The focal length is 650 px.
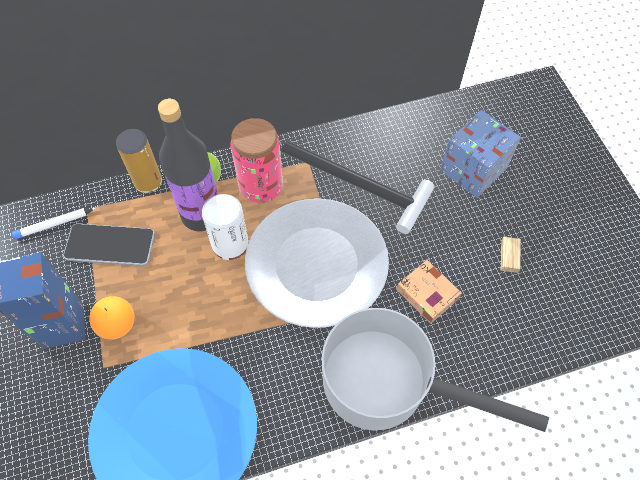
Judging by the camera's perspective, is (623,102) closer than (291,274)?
No

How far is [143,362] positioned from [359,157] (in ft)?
1.810

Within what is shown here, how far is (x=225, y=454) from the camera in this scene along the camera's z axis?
98.7 cm

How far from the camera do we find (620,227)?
3.895 ft

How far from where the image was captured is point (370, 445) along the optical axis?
1.866 m

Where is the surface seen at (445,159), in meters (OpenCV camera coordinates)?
(0.234, -0.150, 1.207)

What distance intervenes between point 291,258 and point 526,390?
112.1cm

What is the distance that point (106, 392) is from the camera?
1.020 m

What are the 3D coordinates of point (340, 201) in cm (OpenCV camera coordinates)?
(3.8, -7.2, 121.1)

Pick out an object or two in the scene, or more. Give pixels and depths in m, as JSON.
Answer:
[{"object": "block", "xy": [510, 254], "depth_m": 1.142}, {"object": "marker", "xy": [51, 222], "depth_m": 1.169}]

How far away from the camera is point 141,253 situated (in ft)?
3.761

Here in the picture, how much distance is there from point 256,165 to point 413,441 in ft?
3.664

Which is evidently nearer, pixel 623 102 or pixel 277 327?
pixel 277 327

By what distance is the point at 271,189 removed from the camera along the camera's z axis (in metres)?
1.173

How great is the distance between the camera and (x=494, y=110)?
4.314ft

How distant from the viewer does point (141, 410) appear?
1023mm

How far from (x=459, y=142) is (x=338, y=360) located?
1.445 feet

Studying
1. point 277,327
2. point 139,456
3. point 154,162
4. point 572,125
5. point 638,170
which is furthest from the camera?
point 638,170
